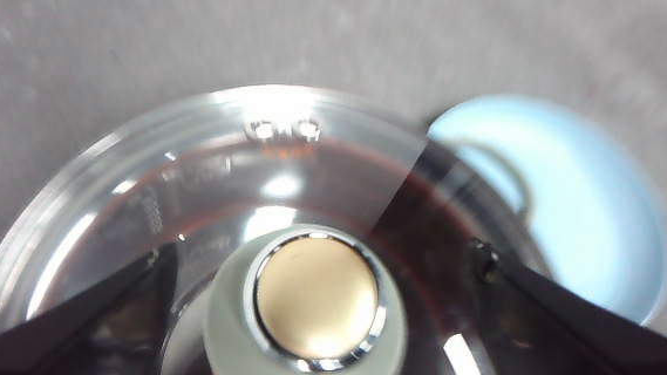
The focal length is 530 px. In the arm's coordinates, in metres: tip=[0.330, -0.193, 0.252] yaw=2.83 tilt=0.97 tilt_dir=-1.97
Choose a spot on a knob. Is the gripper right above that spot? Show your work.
Knob: pixel (314, 297)
Going straight down, the gripper lands at: (306, 337)
Error right in the picture ≈ 0.002 m
Error up in the picture ≈ 0.012 m
Picture right, in the arm's axes = (cos(yaw), sin(yaw)) = (cos(2.83), sin(2.83)) = (-0.952, 0.307)
Picture up, in the arm's axes = (-sin(yaw), cos(yaw)) = (-0.307, -0.952)
Move = error right × picture right + error up × picture up = 0.002 × (-0.952, 0.307) + 0.012 × (-0.307, -0.952) = (-0.006, -0.011) m
Goal = tip + move = (0.330, -0.193) + (-0.006, -0.011) = (0.324, -0.204) m
Length of the move = √((-0.006)² + (-0.011)²) = 0.013 m
Lined up (within 0.02 m)? 0.013 < 0.02, so yes
